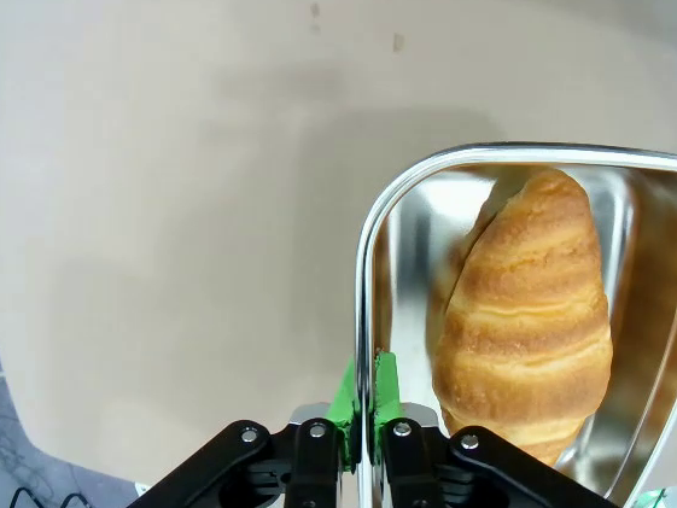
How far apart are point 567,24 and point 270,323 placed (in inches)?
11.99

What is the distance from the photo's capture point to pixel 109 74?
27.1cm

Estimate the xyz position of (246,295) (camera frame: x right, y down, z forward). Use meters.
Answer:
(-0.066, 0.029, 0.309)

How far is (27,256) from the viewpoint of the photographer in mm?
313

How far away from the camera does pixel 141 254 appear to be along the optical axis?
1.003ft

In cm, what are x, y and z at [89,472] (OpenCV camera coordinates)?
(-110.1, 94.9, 153.2)

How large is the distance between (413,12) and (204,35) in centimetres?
14.0

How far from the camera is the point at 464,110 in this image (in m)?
0.267

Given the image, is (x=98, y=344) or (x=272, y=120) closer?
(x=272, y=120)

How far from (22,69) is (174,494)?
35.9cm

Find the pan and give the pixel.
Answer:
(667, 279)

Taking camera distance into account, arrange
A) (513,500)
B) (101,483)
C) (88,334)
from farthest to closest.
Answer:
(101,483) → (88,334) → (513,500)

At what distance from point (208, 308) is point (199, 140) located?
122 mm

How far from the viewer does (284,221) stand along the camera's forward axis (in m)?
0.294

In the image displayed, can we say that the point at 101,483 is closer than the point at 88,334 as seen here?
No

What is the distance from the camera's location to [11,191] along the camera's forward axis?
298 mm

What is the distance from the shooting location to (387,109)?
0.271 m

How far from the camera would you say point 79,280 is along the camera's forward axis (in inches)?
12.41
